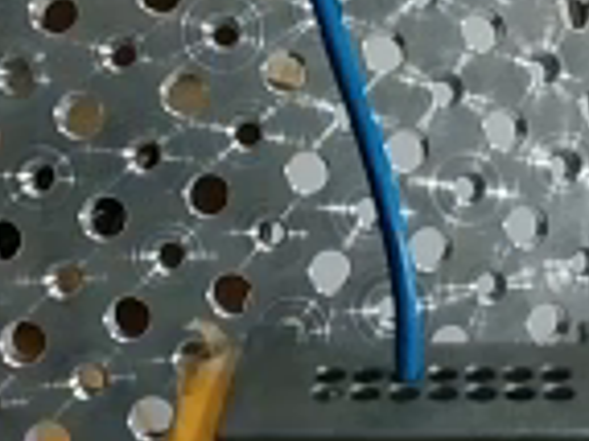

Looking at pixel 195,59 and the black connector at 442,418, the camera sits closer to the black connector at 442,418.
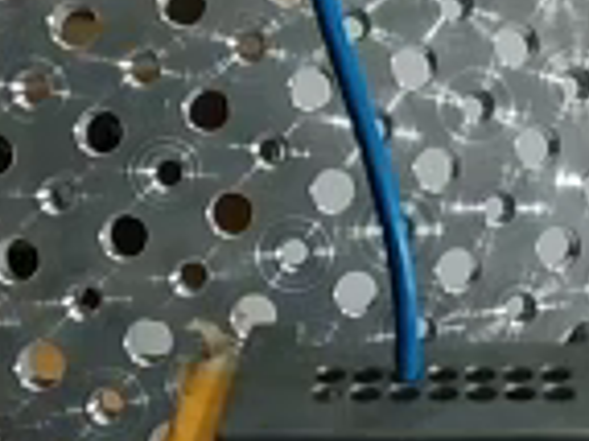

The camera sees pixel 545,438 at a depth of ten centimetres.
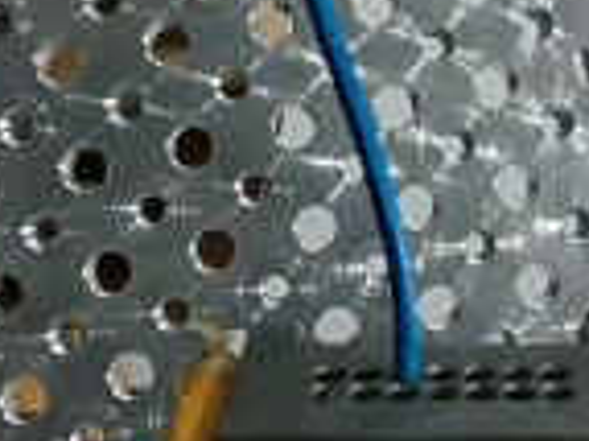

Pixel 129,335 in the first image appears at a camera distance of twenty-four centimetres.
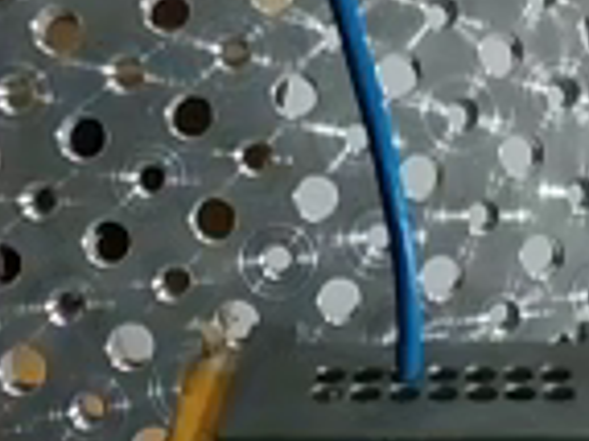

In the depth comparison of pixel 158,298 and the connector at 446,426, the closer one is the connector at 446,426.
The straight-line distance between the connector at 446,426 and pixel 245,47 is fourteen centimetres.
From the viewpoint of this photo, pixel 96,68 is twenty-three centimetres away.
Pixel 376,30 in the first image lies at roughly twenty-four centimetres from the camera.
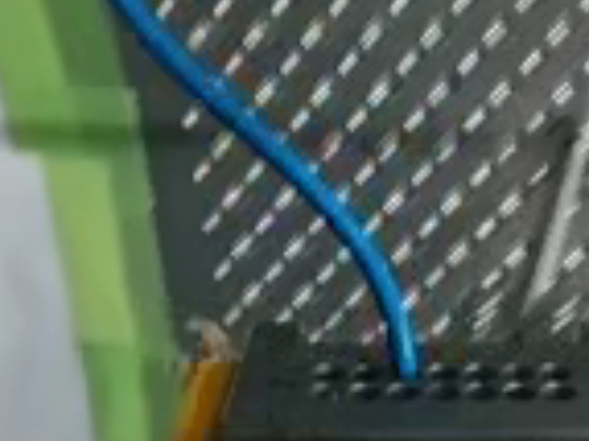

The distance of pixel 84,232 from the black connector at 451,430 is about thirty-seven centimetres.
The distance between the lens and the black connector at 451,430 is eleven centimetres.
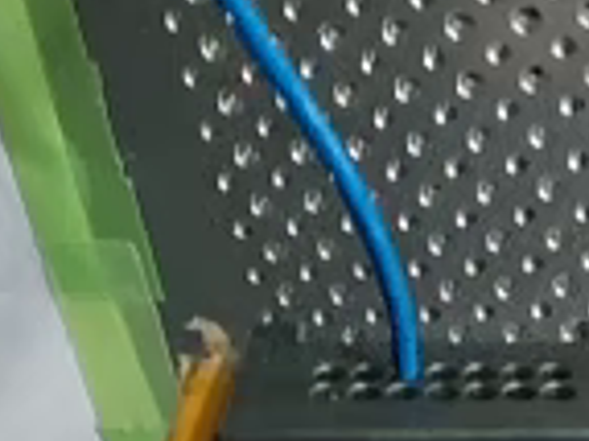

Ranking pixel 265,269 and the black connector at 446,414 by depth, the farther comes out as pixel 265,269.
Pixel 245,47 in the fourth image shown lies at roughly twenty-three centimetres from the camera.
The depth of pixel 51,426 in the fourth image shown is twenty-four centimetres.
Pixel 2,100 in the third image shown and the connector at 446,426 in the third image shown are fifteen centimetres apart.
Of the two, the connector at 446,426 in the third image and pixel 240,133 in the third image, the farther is pixel 240,133 in the third image.
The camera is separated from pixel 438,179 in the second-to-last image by forty-one centimetres.
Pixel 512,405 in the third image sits eleven centimetres from the camera.
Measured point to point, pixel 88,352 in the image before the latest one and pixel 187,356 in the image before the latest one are four centimetres apart.
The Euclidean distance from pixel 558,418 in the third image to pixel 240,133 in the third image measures fourteen centimetres.
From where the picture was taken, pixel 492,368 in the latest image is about twelve centimetres away.
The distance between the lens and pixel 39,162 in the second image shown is twenty-three centimetres.
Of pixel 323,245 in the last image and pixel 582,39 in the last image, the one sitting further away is pixel 323,245 in the last image.
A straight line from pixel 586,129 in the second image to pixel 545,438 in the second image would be fourteen centimetres long.
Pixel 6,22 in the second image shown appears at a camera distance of twenty-three centimetres.
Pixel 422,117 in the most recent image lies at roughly thirty-nine centimetres from the camera.
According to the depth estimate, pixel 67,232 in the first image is twenty-four centimetres from the camera.
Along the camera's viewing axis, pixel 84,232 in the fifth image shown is forty-seven centimetres out.
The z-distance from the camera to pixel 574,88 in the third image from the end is twenty-three centimetres.
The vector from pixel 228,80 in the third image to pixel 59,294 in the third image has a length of five centimetres.
